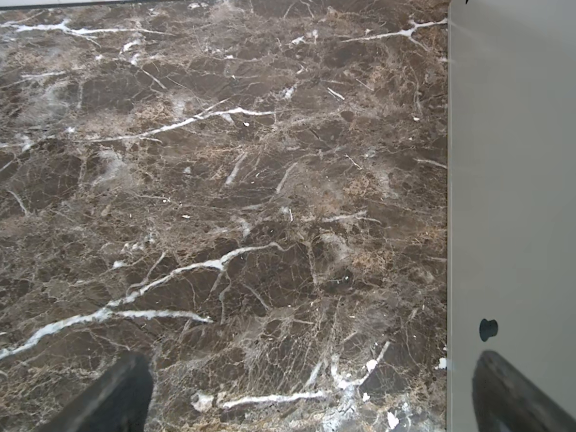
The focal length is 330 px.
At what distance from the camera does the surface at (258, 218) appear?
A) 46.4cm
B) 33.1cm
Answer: B)
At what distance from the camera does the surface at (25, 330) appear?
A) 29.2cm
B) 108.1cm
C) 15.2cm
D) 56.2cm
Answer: A)
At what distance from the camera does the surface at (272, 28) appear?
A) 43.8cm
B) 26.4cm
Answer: A)
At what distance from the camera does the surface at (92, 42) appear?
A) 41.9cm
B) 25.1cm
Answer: A)
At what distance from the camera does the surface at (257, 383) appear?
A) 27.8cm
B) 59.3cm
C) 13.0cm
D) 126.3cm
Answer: A)
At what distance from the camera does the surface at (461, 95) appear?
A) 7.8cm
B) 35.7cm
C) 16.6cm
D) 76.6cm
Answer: B)
